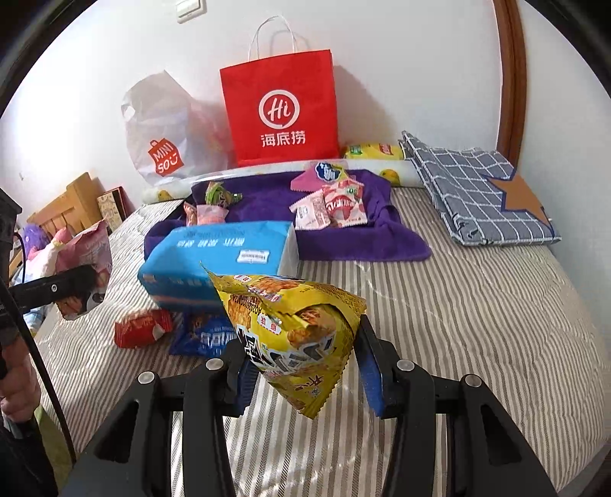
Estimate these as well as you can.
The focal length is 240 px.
Relative to the camera, the red paper bag at (x=281, y=111) sits at a depth of 39.5 centimetres.
The camera sees the blue packet at (x=206, y=338) at a depth of 18.0 centimetres.
Seen from the camera, the purple towel at (x=363, y=237) lies further off than the yellow snack bag at (x=294, y=325) by about 17.4 centimetres.
In camera coordinates, point (x=324, y=314) has a depth of 8.2 centimetres.
The z-distance from the camera to the red packet at (x=141, y=333) is 17.7 centimetres.
The distance between the lens and the blue tissue pack at (x=222, y=256) is 19.4 centimetres.
